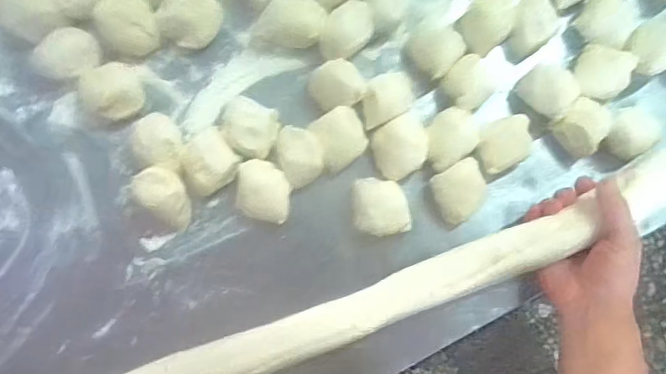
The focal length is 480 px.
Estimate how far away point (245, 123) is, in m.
0.432
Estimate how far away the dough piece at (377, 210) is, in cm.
43.9
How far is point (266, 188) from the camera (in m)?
0.425
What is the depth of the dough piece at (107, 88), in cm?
43.7
